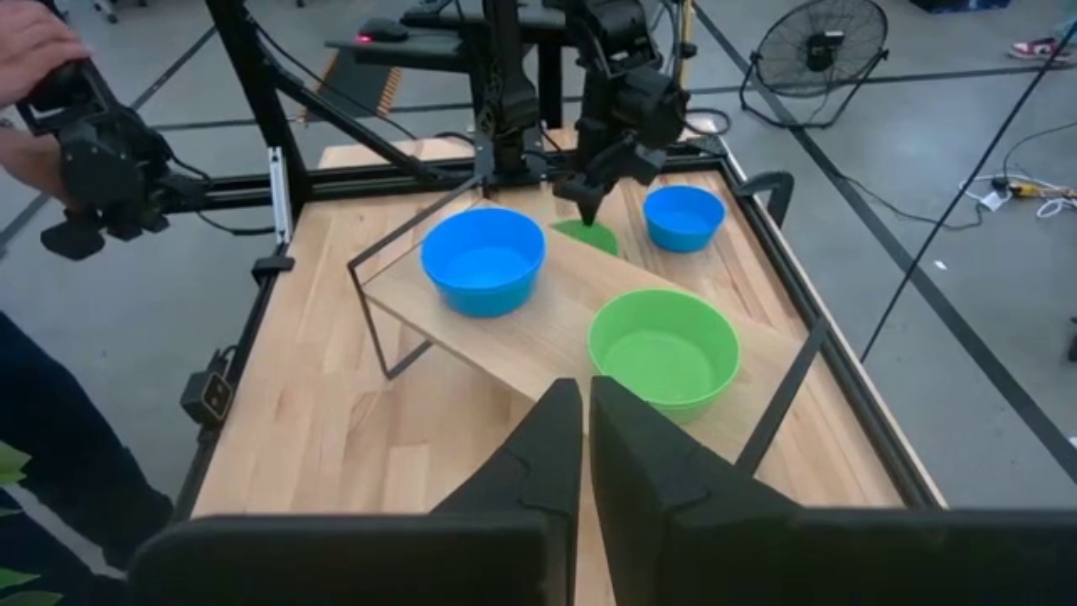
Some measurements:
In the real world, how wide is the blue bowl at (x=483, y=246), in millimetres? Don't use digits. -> One hundred eighteen millimetres.
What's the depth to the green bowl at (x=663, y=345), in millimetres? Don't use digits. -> Four hundred seventy-five millimetres.
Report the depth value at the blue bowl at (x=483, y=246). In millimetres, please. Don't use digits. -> Five hundred eighty-four millimetres.
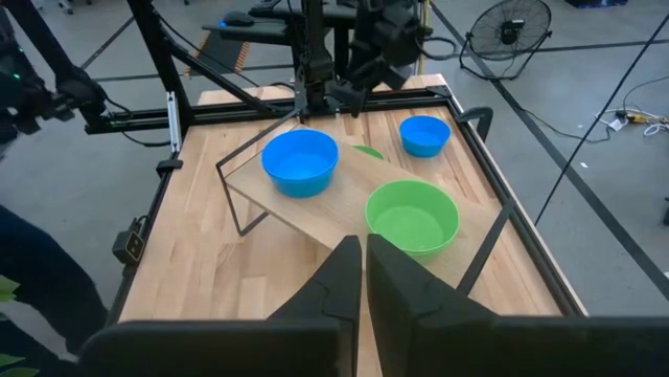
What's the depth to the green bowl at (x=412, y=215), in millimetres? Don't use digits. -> Four hundred seventy-five millimetres.
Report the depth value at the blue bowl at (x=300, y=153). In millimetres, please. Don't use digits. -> Five hundred eighty-three millimetres.
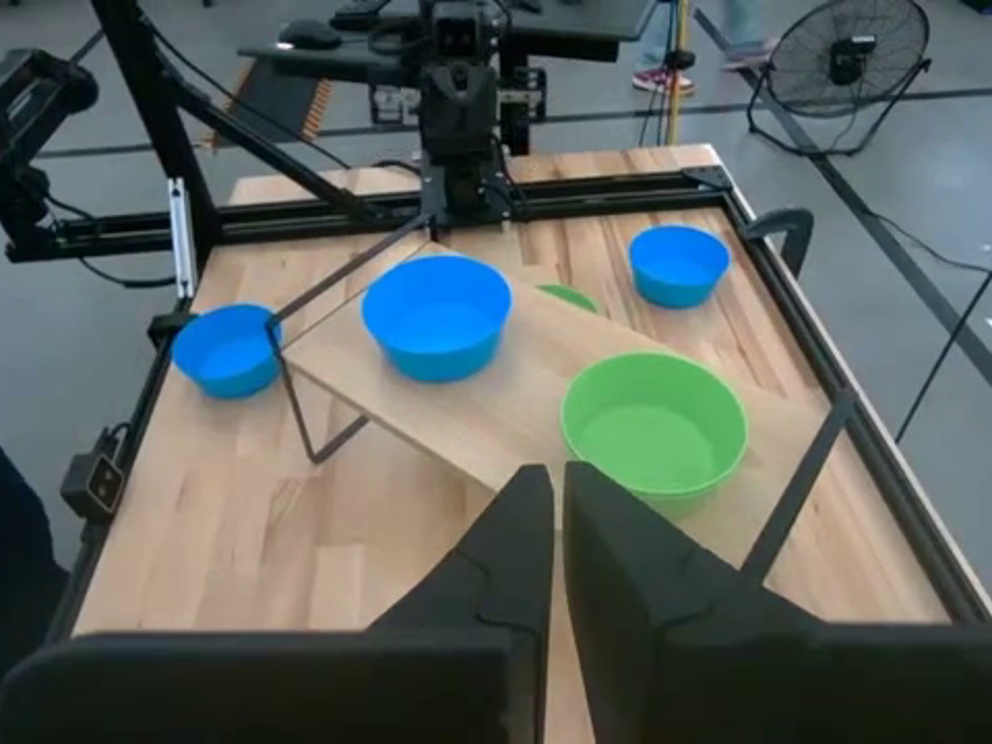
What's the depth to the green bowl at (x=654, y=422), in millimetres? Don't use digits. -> Four hundred seventy-five millimetres.
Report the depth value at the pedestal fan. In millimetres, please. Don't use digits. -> Two thousand five hundred sixty-four millimetres.
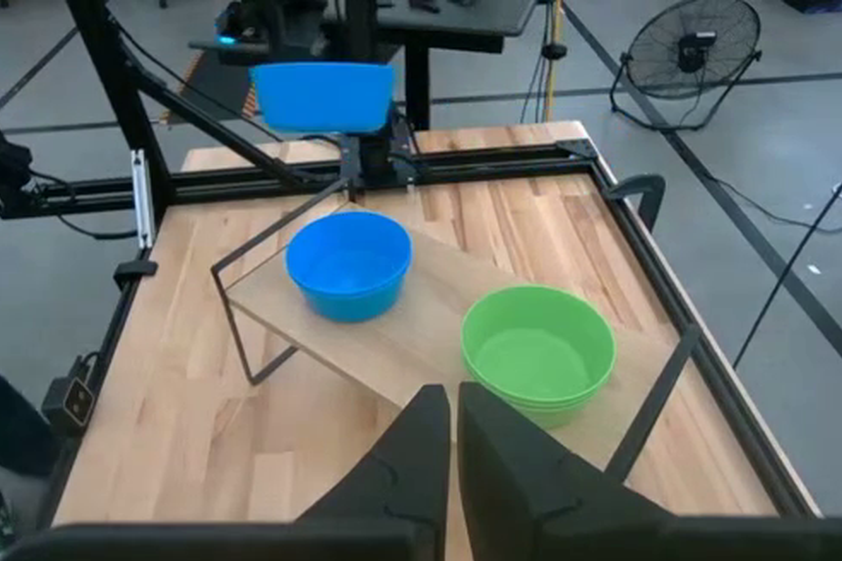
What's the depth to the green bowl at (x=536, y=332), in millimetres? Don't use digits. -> Four hundred eighty-three millimetres.
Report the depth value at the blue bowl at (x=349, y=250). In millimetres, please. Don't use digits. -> Five hundred eighty-two millimetres.
